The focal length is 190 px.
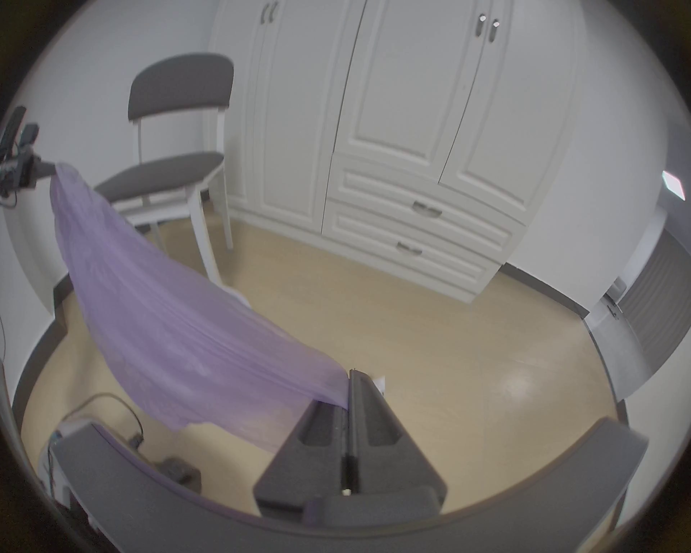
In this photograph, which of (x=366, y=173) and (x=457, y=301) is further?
(x=457, y=301)

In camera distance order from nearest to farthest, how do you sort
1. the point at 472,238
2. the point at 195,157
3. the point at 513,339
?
the point at 195,157, the point at 472,238, the point at 513,339

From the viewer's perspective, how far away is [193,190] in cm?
29.5

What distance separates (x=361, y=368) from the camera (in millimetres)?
523

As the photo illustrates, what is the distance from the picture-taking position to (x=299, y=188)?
0.758m

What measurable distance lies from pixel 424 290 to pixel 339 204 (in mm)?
546

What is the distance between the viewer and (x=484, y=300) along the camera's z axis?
87.6cm

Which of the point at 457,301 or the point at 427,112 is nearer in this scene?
the point at 427,112

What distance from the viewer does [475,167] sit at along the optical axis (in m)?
0.492

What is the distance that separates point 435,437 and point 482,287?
0.646 meters

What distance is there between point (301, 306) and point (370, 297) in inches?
10.72

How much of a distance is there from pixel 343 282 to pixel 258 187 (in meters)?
0.627

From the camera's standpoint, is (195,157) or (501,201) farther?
(501,201)

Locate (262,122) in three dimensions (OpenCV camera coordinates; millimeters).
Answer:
(-350, -656, 608)

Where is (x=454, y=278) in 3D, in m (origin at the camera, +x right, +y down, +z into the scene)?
(0.484, 0.007, 0.761)

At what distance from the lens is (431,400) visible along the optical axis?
46.2 cm

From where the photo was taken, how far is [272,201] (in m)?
0.843

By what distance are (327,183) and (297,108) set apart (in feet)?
1.062

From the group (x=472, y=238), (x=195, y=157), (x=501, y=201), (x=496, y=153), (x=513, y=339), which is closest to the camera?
(x=195, y=157)

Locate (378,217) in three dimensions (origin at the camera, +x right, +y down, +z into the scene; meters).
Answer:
(0.132, -0.240, 0.722)

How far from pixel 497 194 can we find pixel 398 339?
2.036 ft

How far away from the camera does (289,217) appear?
34.30 inches

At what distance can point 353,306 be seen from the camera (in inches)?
27.08
